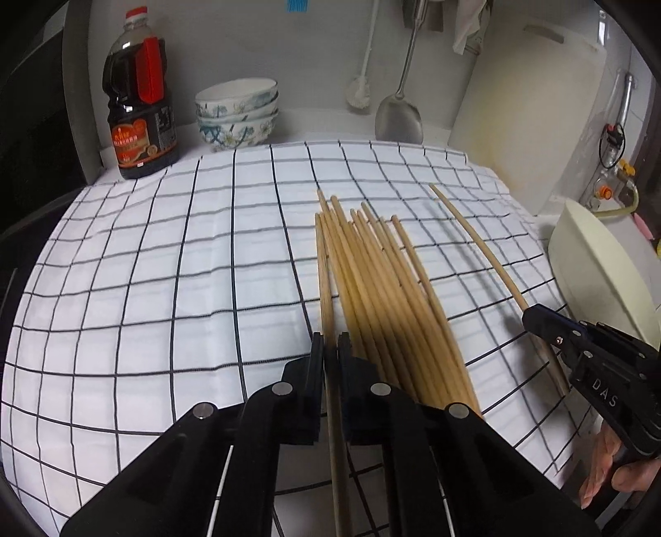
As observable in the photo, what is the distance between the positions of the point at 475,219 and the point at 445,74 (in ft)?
1.145

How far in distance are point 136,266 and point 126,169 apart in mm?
189

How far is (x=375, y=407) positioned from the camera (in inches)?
2.88

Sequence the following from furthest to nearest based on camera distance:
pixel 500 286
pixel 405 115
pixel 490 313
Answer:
pixel 405 115
pixel 500 286
pixel 490 313

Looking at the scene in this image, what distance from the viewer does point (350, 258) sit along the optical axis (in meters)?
0.200

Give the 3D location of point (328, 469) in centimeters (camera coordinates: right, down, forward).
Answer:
(-0.1, 10.1, 10.4)

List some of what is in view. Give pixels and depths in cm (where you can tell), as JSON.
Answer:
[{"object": "dark sauce bottle", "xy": [141, 112]}, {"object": "brush", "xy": [359, 92], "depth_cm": 34.9}, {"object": "pale cutting board", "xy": [529, 115]}, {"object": "white tub", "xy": [599, 264]}, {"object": "hanging metal spatula", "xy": [399, 115], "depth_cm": 33.0}, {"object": "checked cloth", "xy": [165, 269], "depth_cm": 17.2}]

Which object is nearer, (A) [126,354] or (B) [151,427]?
(B) [151,427]

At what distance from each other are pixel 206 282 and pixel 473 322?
209mm

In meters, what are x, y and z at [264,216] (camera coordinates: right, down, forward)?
(-0.061, -0.055, 0.223)

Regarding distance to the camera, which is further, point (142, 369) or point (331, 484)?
point (142, 369)

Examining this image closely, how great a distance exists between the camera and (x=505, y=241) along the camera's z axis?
258 mm

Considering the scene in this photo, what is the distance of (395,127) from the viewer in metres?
0.339

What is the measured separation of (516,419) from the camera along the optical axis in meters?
0.125

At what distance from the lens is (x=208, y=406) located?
67 millimetres

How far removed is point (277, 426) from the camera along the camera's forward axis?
6.4 centimetres

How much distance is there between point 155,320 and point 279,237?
0.120 metres

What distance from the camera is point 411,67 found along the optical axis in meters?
0.334
